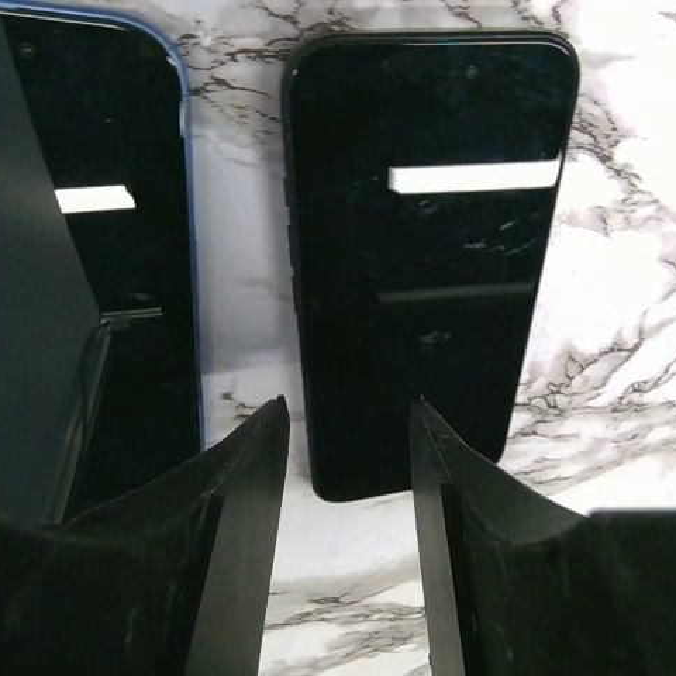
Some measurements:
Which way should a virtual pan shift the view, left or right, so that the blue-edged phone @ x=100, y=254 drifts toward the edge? right
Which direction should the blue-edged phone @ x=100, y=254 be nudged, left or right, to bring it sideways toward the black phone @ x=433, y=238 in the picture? right
